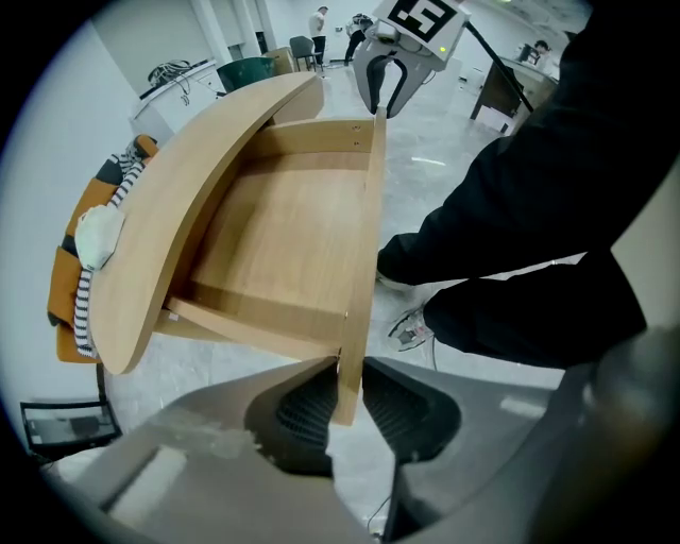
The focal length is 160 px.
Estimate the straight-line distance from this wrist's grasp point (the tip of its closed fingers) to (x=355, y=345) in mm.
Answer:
11

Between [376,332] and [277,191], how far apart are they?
46.1 cm

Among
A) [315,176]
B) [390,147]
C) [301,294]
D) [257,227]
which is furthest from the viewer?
[390,147]

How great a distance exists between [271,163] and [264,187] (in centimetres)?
7.7

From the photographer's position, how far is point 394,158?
73.9 centimetres

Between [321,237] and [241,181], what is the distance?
19.8 cm

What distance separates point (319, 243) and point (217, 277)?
5.52 inches

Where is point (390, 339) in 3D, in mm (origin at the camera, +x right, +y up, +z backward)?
(133, -183, -446)

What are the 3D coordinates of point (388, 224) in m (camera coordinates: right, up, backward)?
(0.171, 0.210, -0.608)

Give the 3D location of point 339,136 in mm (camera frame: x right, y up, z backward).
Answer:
(-11, 256, -235)

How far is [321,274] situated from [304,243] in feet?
0.140

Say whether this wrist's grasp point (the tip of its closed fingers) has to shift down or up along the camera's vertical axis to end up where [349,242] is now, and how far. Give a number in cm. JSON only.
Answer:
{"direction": "up", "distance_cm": 9.1}

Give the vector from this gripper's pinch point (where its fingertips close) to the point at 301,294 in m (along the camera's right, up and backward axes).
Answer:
(-0.053, 0.036, -0.049)

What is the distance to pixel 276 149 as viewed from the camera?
25.7cm

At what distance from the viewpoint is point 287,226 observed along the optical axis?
0.603 feet

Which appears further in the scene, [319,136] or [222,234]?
[319,136]

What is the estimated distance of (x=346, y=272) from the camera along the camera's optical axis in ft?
0.529

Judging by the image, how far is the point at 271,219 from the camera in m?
0.190

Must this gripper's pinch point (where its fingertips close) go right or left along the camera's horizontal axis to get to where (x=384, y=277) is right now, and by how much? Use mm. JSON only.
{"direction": "right", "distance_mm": 116}

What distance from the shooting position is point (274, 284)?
0.163 m

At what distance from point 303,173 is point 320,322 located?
238 mm

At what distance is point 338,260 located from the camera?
0.546 feet

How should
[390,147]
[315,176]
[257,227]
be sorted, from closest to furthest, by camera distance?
[257,227]
[315,176]
[390,147]

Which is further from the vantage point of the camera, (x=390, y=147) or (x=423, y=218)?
(x=390, y=147)

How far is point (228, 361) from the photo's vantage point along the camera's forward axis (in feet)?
1.583

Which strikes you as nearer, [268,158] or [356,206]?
[356,206]

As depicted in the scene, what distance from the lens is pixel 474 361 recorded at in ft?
1.432
